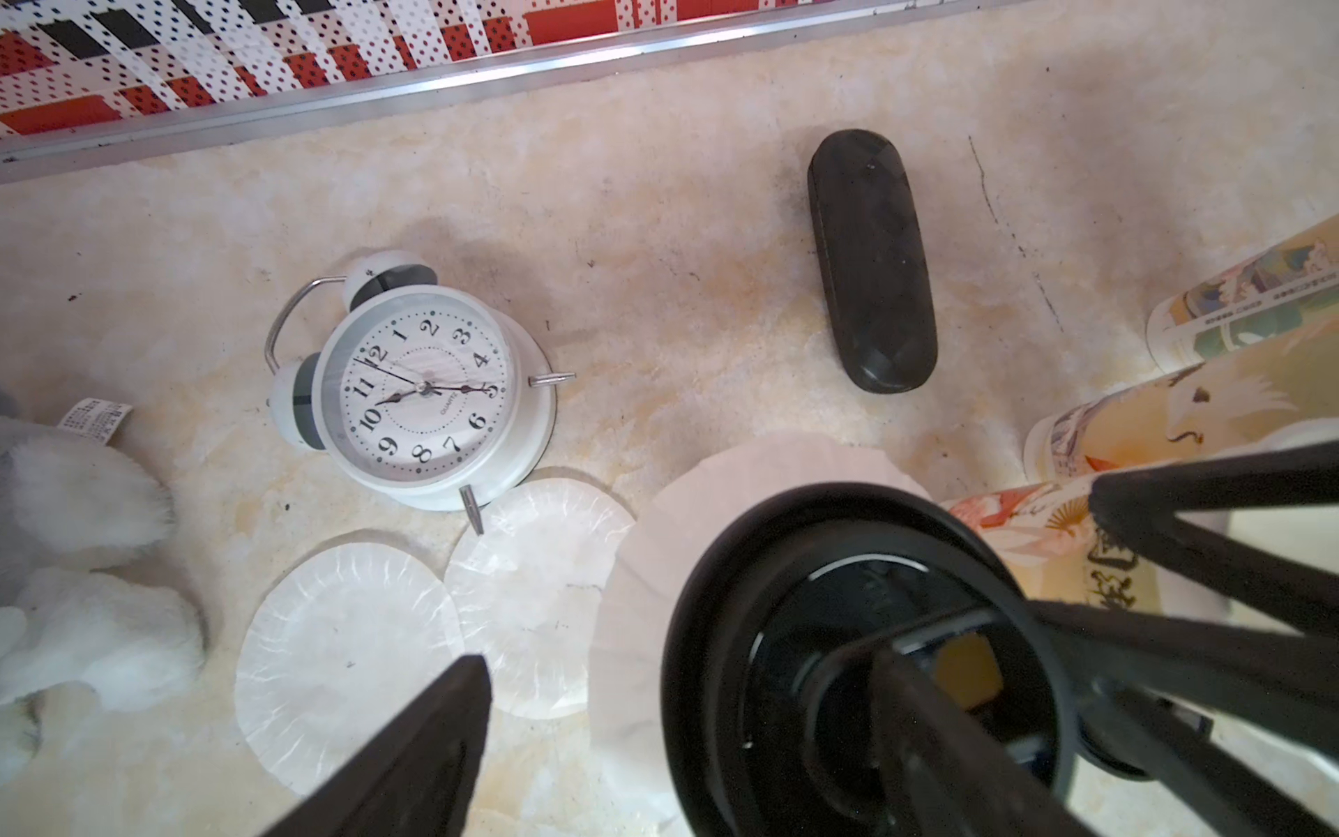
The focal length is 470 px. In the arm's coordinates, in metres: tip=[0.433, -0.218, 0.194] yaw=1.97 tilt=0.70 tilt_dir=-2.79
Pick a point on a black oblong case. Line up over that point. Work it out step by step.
Black oblong case: pixel (869, 260)
Spot straight below the gripper: (676, 676)
Error right in the image ≈ 0.120 m
Error up in the image ≈ 0.174 m
Image right, in the arm's axes = (cos(yaw), sin(yaw)) = (cos(1.97), sin(1.97)) = (-0.389, 0.921)
Image up, in the arm's axes = (-sin(yaw), cos(yaw)) = (-0.921, -0.389)
Move = error right × image right + error up × image up = 0.120 × (-0.389, 0.921) + 0.174 × (-0.921, -0.389) = (-0.207, 0.043) m
Goal = tip + move = (0.433, -0.218) + (-0.207, 0.043) = (0.226, -0.175) m
Length of the move = √((-0.207)² + 0.043²) = 0.211 m
Already lined up (within 0.02 m)? 0.211 ≥ 0.02, so no
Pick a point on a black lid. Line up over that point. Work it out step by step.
Black lid: pixel (783, 572)
Spot straight below the gripper: (676, 676)
Error right in the image ≈ 0.022 m
Error up in the image ≈ 0.019 m
Image right, in the arm's axes = (cos(yaw), sin(yaw)) = (cos(1.97), sin(1.97)) = (-0.389, 0.921)
Image up, in the arm's axes = (-sin(yaw), cos(yaw)) = (-0.921, -0.389)
Move = error right × image right + error up × image up = 0.022 × (-0.389, 0.921) + 0.019 × (-0.921, -0.389) = (-0.026, 0.013) m
Goal = tip + move = (0.433, -0.218) + (-0.026, 0.013) = (0.407, -0.205) m
Length of the move = √((-0.026)² + 0.013²) = 0.029 m
Already lined up (within 0.02 m)? 0.029 ≥ 0.02, so no
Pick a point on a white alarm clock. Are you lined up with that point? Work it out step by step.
White alarm clock: pixel (427, 395)
Spot straight below the gripper: (676, 676)
Error right in the image ≈ -0.125 m
Error up in the image ≈ 0.092 m
Image right, in the arm's axes = (cos(yaw), sin(yaw)) = (cos(1.97), sin(1.97)) = (-0.389, 0.921)
Image up, in the arm's axes = (-sin(yaw), cos(yaw)) = (-0.921, -0.389)
Move = error right × image right + error up × image up = -0.125 × (-0.389, 0.921) + 0.092 × (-0.921, -0.389) = (-0.036, -0.151) m
Goal = tip + move = (0.433, -0.218) + (-0.036, -0.151) = (0.397, -0.369) m
Length of the move = √((-0.036)² + (-0.151)²) = 0.155 m
Lined up (within 0.02 m)? 0.155 ≥ 0.02, so no
